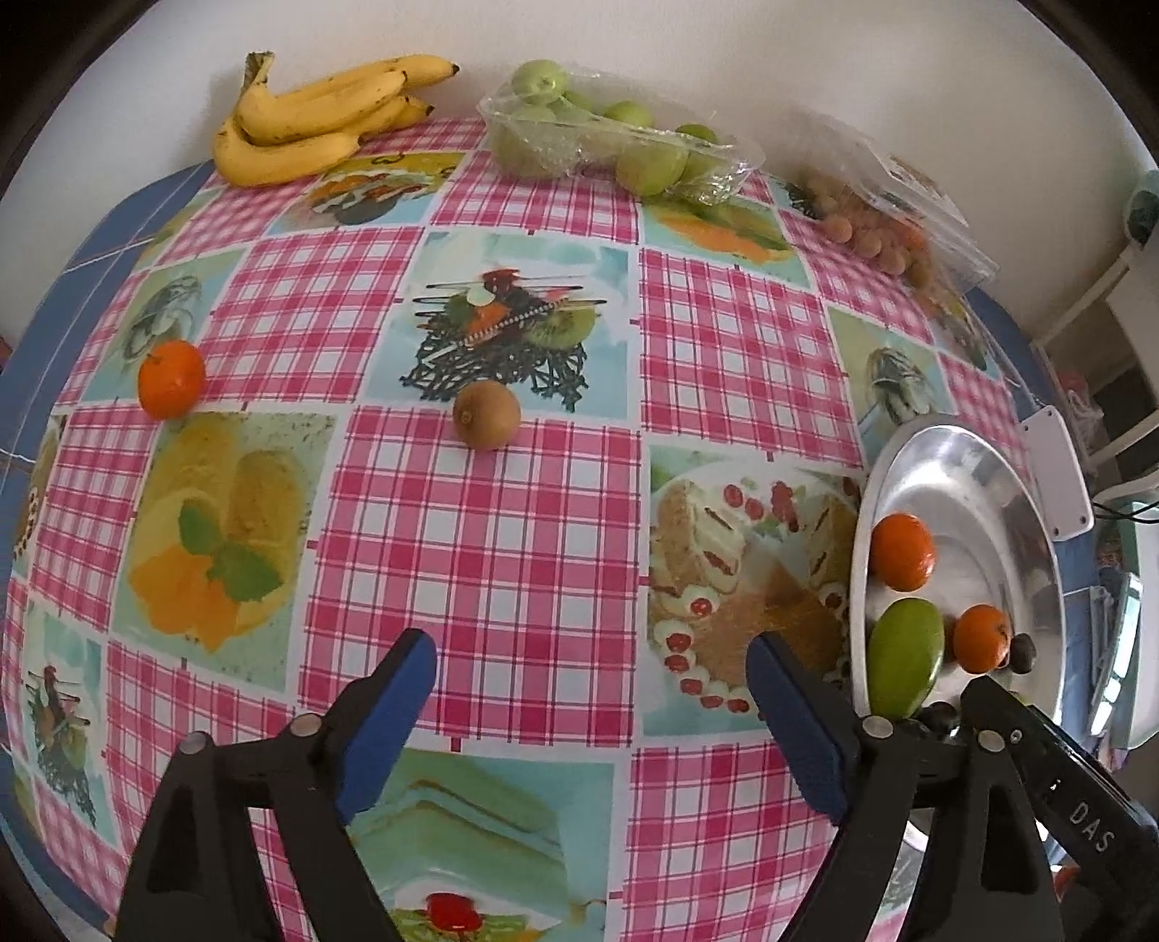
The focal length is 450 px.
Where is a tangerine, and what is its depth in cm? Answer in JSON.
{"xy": [903, 554], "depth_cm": 15.4}
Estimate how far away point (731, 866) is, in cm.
12.5
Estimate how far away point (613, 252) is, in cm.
21.4
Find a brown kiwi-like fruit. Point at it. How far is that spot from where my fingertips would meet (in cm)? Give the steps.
Where the fingertips would meet: pixel (586, 625), depth ≈ 13.1 cm
Brown kiwi-like fruit: pixel (489, 414), depth ≈ 14.7 cm
Forward = object depth - fingertip depth = 14.7 - 13.1 = 1.6 cm
Right of the fingertips ≈ -3.3 cm
Down from the fingertips ≈ -6.7 cm
Distance = sqrt(forward^2 + right^2 + down^2) = sqrt(1.6^2 + (-3.3)^2 + (-6.7)^2) = 7.6 cm
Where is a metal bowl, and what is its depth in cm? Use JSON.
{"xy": [935, 472], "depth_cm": 19.5}
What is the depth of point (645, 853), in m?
0.124
